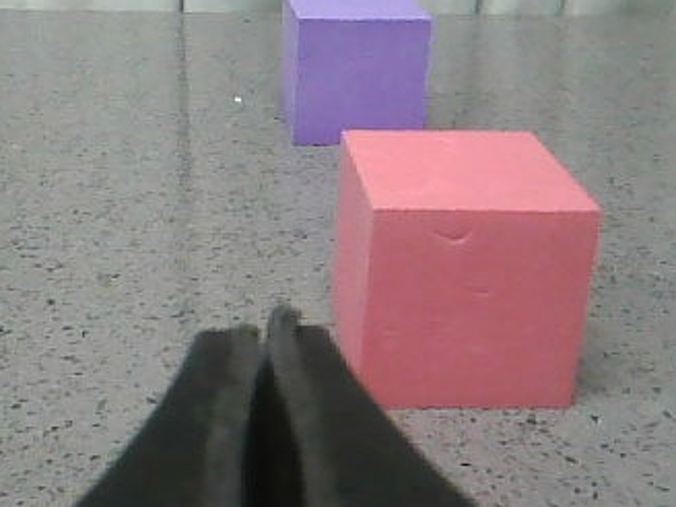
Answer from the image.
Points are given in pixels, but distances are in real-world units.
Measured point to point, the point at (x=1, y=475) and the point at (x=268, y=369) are 0.163 meters apart.
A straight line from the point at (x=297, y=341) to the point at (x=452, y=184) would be 0.165 meters long.
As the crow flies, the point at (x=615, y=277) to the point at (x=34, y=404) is 0.204 meters.
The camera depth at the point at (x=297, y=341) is 0.116 meters.
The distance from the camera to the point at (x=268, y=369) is 0.111 meters.
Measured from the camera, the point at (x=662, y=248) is 0.389 meters away.
